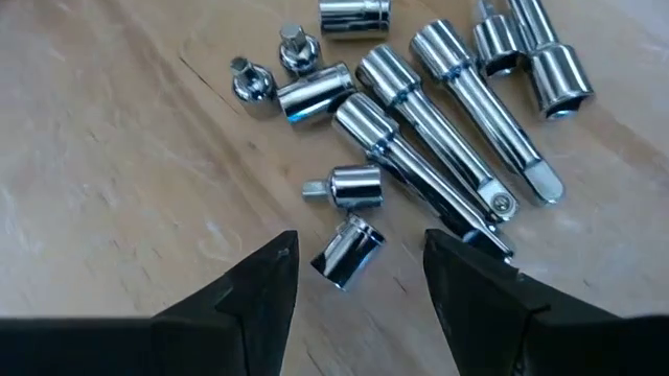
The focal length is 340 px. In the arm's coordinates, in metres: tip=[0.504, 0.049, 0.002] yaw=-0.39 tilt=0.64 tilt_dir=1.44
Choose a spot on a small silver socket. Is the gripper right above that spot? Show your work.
Small silver socket: pixel (347, 251)
Where the gripper would land: (366, 243)
Error right in the picture ≈ -0.006 m
Error up in the picture ≈ -0.002 m
Picture right, in the arm's axes = (cos(yaw), sin(yaw)) = (cos(-0.39), sin(-0.39)) = (0.925, -0.380)
Picture up, in the arm's axes = (-sin(yaw), cos(yaw)) = (0.380, 0.925)
Move = error right × picture right + error up × picture up = -0.006 × (0.925, -0.380) + (-0.002) × (0.380, 0.925) = (-0.006, 0.000) m
New position = tip + move = (0.504, 0.049) + (-0.006, 0.000) = (0.498, 0.049) m
Length of the move = √((-0.006)² + 0.000²) = 0.006 m
Lined up (within 0.02 m)? 0.006 < 0.02, so yes
